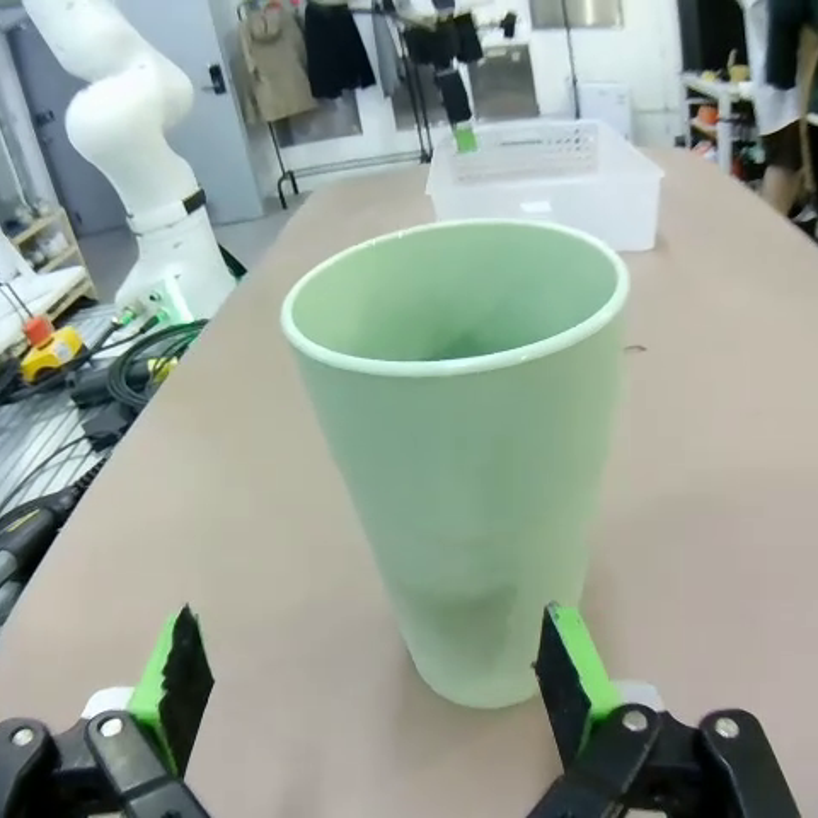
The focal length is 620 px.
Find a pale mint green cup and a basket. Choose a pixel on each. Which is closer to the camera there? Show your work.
Pale mint green cup: at (500, 384), depth ≈ 11.9 cm
Basket: at (559, 191), depth ≈ 48.5 cm
Compare the depths: 11.9 < 48.5
Closer: pale mint green cup
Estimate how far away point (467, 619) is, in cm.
17.4
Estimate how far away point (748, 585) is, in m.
0.228
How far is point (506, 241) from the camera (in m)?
0.180
